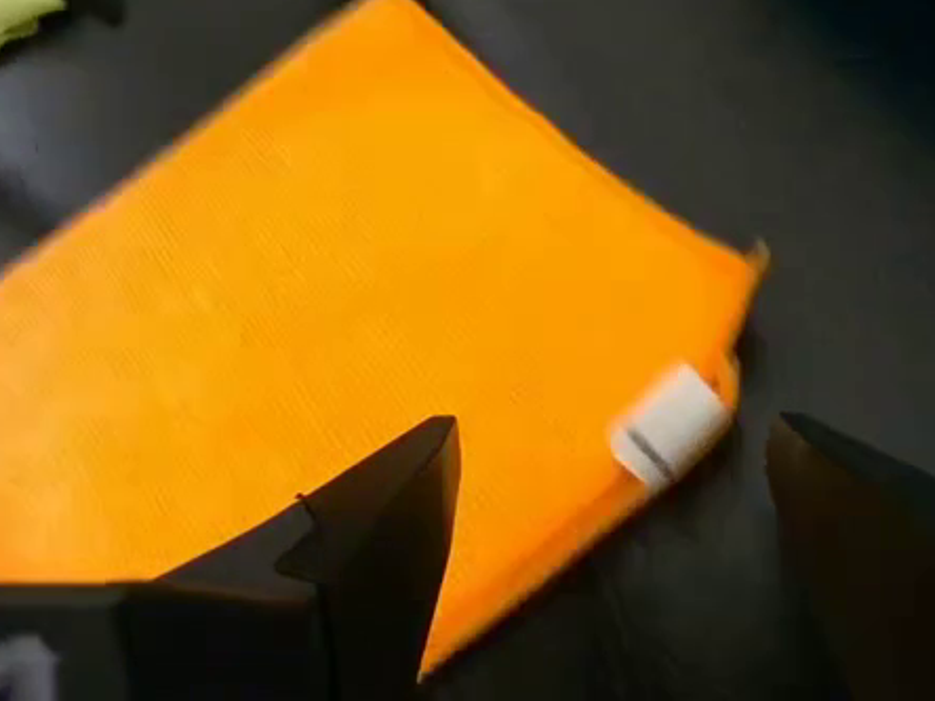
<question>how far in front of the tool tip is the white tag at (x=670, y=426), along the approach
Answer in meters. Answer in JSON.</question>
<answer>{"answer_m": 0.017}</answer>
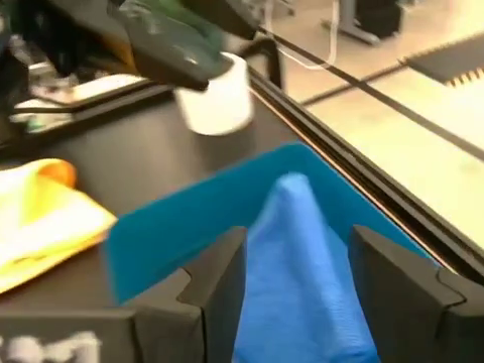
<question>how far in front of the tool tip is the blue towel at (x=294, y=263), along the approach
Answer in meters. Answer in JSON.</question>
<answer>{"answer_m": 0.124}</answer>
